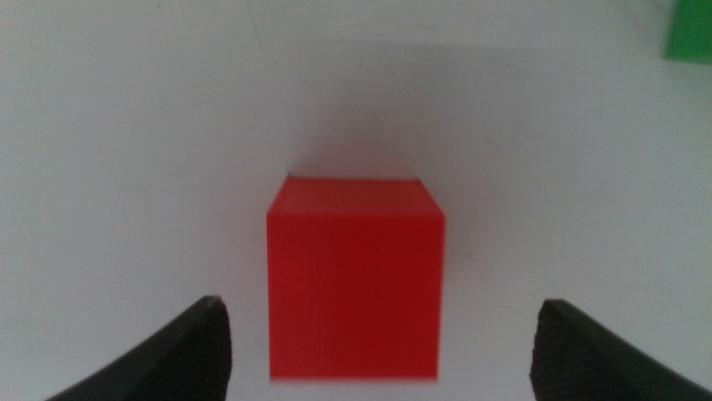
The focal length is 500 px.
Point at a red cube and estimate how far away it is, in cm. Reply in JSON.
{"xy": [355, 277], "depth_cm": 14.6}
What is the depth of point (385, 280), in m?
0.147
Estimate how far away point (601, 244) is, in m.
0.198
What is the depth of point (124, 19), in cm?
17.1
